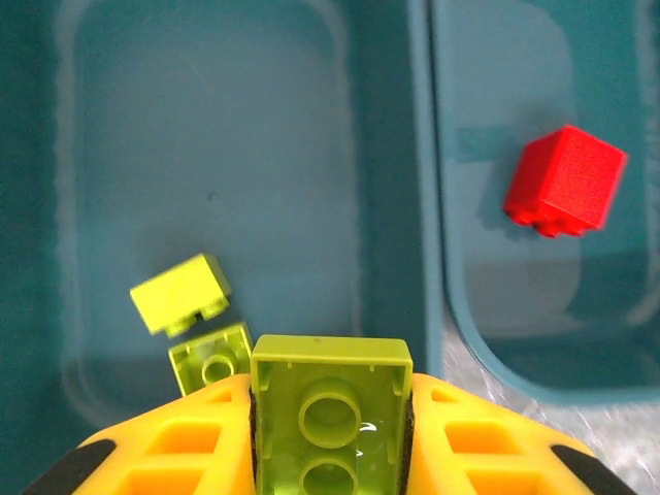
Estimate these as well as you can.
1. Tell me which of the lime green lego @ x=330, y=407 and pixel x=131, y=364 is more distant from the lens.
Pixel x=131, y=364.
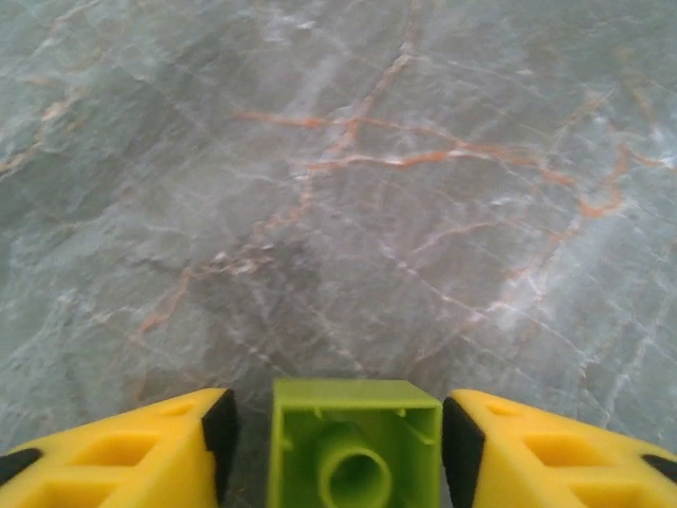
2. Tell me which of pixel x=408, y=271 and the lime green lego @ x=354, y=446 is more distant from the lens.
Pixel x=408, y=271.
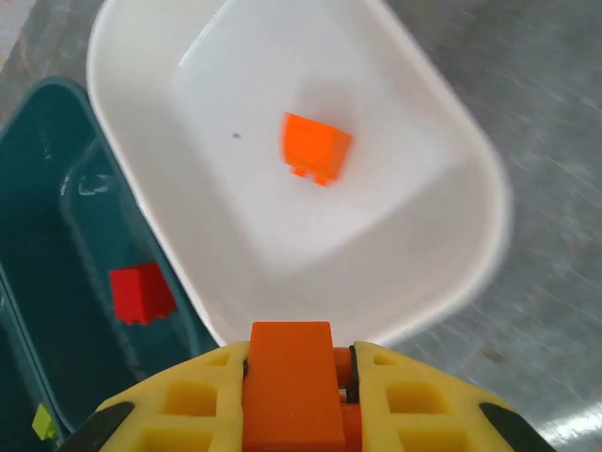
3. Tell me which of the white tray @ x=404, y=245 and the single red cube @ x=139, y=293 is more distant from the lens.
The single red cube.
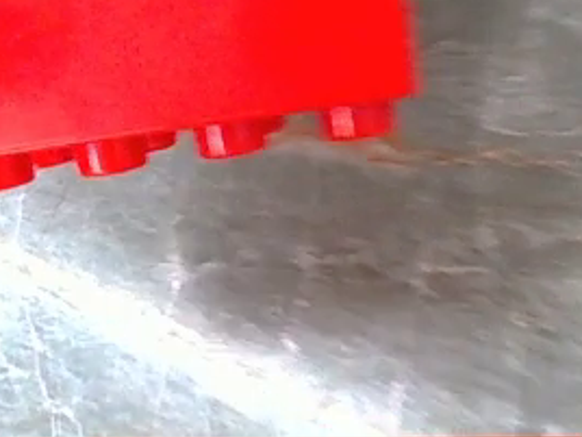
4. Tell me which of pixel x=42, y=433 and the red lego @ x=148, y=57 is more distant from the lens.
Pixel x=42, y=433.
